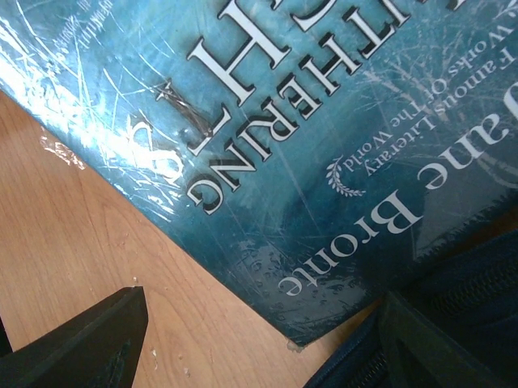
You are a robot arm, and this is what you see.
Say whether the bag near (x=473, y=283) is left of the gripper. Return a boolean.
False
